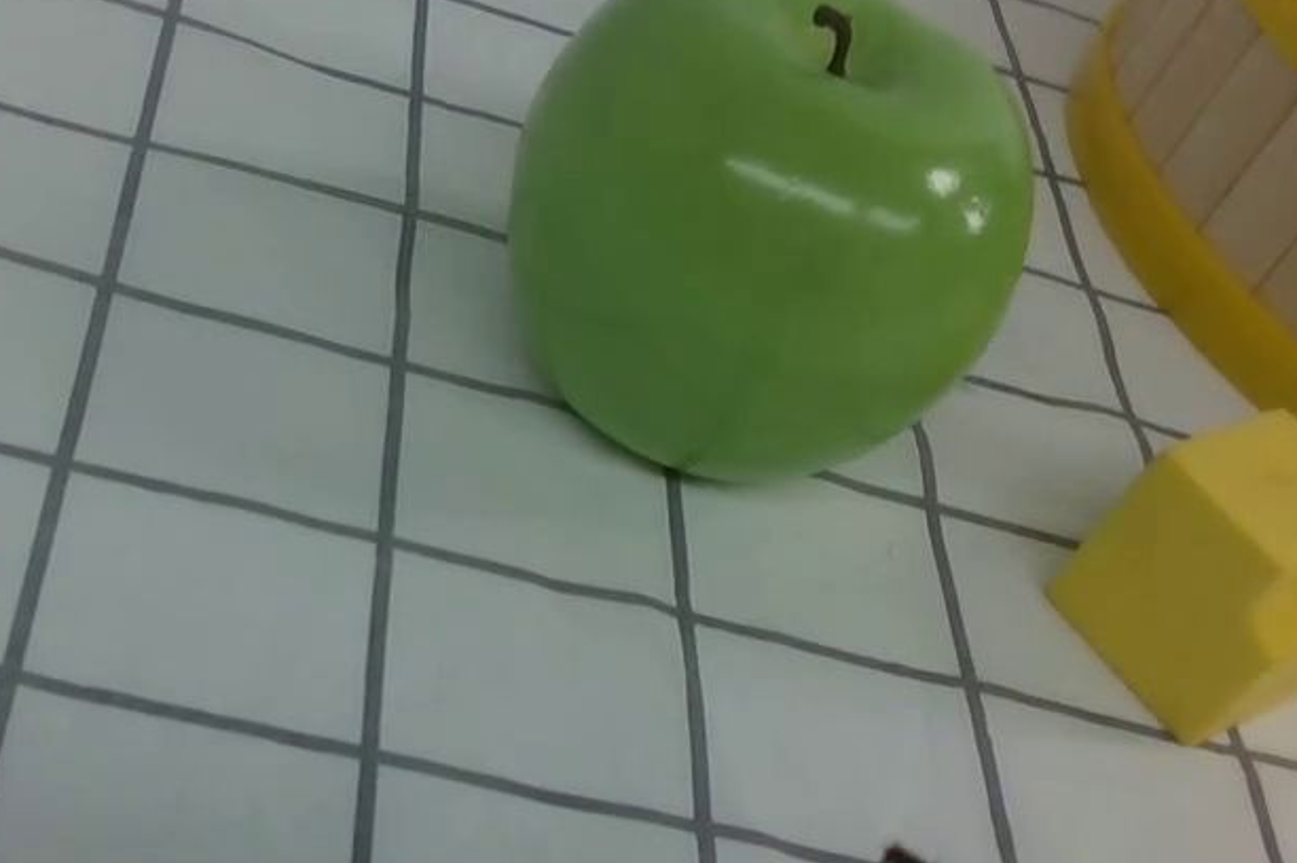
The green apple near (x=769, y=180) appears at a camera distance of 26.3 cm.
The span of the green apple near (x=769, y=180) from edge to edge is 7.6 cm.
